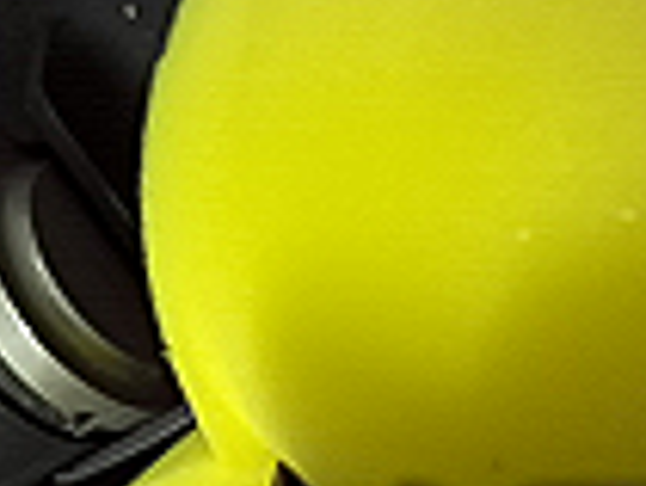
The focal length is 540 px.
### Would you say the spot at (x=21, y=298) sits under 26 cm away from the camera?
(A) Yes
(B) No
A

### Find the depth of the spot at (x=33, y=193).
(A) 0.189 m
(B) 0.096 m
A

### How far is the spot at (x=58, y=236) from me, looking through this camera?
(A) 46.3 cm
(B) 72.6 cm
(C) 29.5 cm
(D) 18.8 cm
D

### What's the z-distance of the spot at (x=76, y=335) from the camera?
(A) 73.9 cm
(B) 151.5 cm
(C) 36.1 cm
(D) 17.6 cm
D

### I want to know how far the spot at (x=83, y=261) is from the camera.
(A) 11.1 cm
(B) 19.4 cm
B

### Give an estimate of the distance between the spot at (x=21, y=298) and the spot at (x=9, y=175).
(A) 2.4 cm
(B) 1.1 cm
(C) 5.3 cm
C

